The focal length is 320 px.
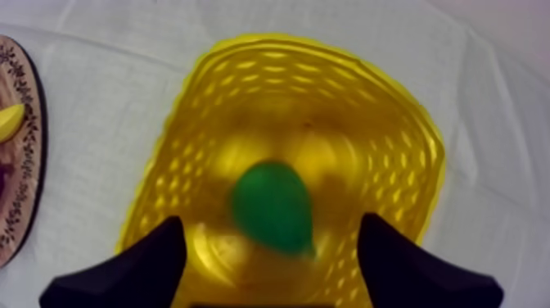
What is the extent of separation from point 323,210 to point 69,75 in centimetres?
28.9

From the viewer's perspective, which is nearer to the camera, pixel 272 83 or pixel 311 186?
pixel 272 83

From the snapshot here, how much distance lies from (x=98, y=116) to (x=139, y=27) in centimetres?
9.8

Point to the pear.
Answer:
(271, 206)

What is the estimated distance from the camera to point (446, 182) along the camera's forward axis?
29.0 centimetres

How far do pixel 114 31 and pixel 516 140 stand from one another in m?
0.461

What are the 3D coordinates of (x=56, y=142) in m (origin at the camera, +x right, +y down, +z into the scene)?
(-0.231, -0.012, 0.262)

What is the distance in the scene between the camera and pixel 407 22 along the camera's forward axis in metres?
0.302

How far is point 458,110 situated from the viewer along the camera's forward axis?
0.298 m

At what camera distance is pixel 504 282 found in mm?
288

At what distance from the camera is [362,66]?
18.7 centimetres

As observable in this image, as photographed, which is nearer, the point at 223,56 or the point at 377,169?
the point at 223,56

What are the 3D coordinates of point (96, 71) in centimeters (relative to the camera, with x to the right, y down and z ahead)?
(-18.8, -8.4, 27.1)

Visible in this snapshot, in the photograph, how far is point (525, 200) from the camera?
0.298 metres

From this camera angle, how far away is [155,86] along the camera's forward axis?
275 millimetres

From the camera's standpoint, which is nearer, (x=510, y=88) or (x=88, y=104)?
(x=88, y=104)

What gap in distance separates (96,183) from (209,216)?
11.8 cm

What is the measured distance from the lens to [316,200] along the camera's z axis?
0.903 ft
